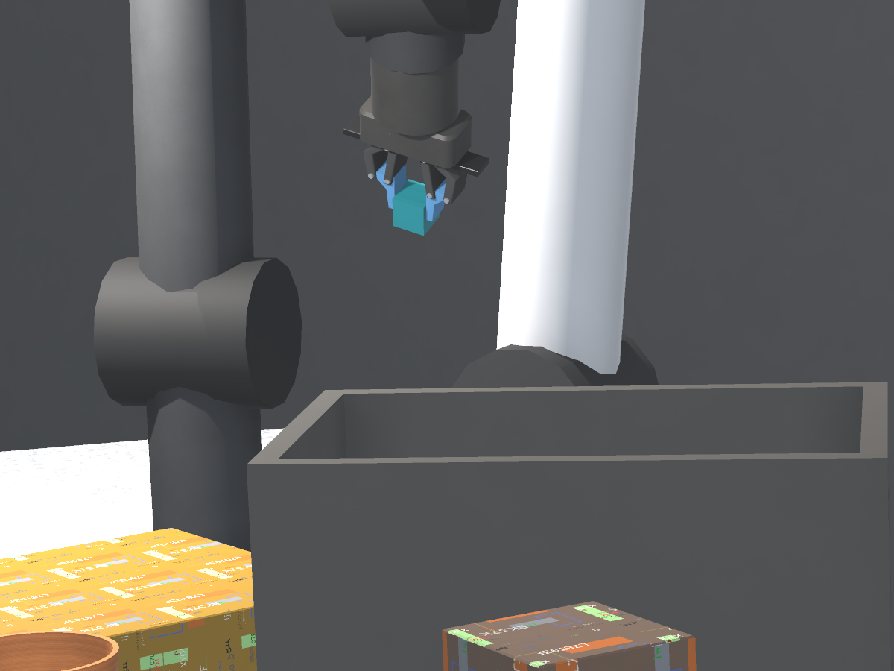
<question>What's the depth of the cube near x=411, y=208 in this frame (m)?</question>
<answer>Roughly 2.4m.</answer>
<question>How far is the cube near x=411, y=208 from the spot at x=157, y=518 (m)?</question>
<answer>Roughly 0.5m.</answer>
<question>Work out which of the spot at x=120, y=42 and the spot at x=364, y=573 is closer to the camera.</question>
<answer>The spot at x=364, y=573.</answer>
<question>Can you estimate how far the spot at x=160, y=501 is from the spot at x=783, y=370 (m)?</question>
<answer>Roughly 2.7m.</answer>
<question>Please compute the straight-line distance between the spot at x=146, y=517 and the spot at x=120, y=42. Use m.</question>
<answer>Roughly 3.0m.</answer>
<question>Which is nearer in depth, the spot at x=157, y=518 or the spot at x=783, y=370?</question>
<answer>The spot at x=157, y=518.</answer>
<question>Of the two, the spot at x=160, y=501 and the spot at x=146, y=517, which one is farther back?</question>
<answer>The spot at x=146, y=517.</answer>
<question>Let me know the depth of the spot at x=620, y=381. Use m.</question>
<answer>Roughly 1.9m.</answer>
